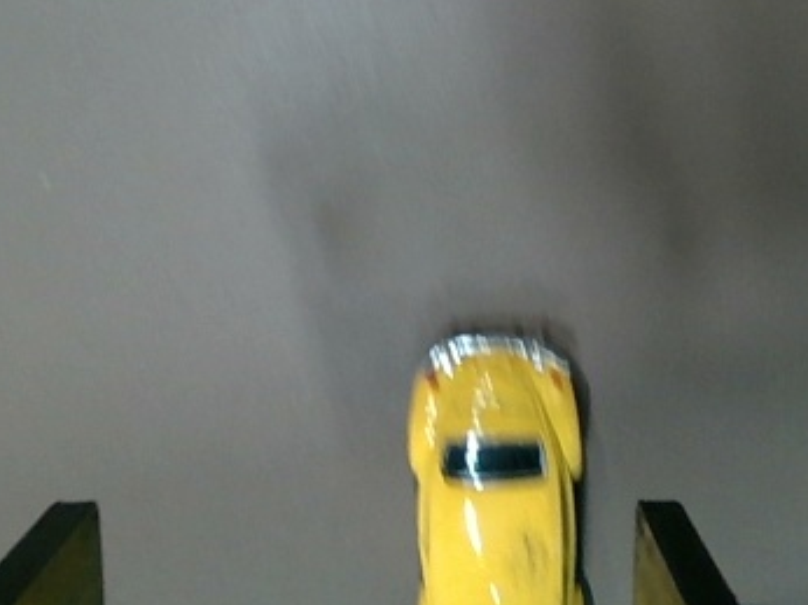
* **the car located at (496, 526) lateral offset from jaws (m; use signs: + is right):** 0.027
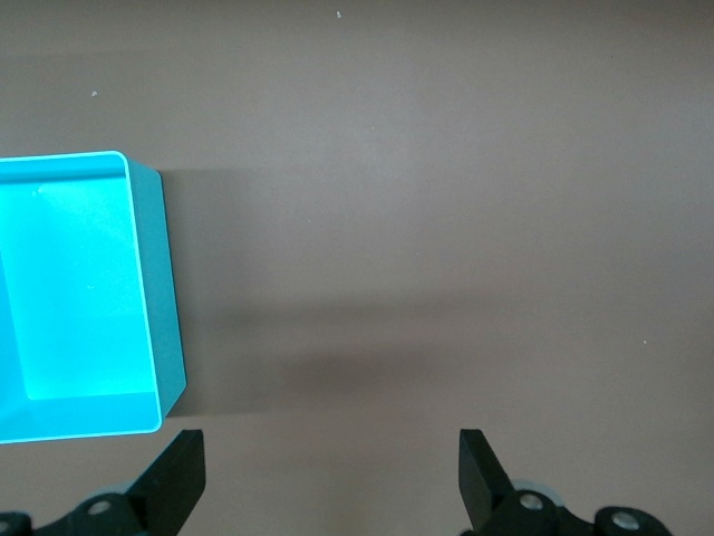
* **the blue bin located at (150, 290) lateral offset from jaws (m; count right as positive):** -0.228
